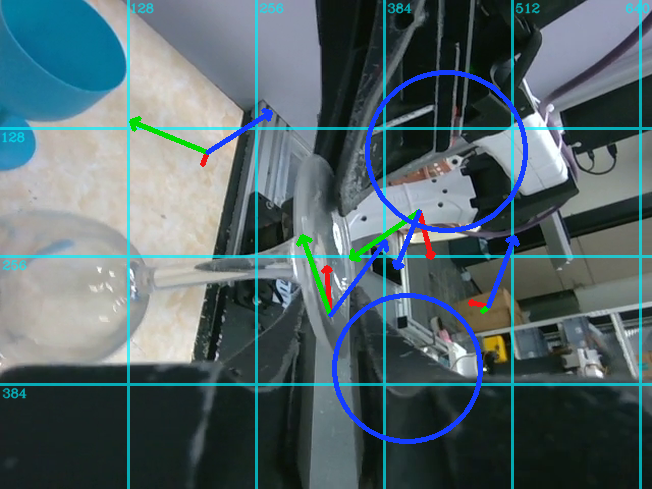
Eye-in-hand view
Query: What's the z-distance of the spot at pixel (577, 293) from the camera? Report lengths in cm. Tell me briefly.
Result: Maybe 396 centimeters.
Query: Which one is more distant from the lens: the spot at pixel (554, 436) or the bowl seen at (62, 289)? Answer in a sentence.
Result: The bowl seen at (62, 289) is further.
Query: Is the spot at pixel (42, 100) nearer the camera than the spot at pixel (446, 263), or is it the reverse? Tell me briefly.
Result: the spot at pixel (42, 100)
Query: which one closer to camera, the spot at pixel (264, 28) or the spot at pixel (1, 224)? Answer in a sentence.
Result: It looks like the spot at pixel (1, 224) is nearer.
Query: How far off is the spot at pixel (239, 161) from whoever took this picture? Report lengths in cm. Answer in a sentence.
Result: It's roughly 67 centimeters from the lens.
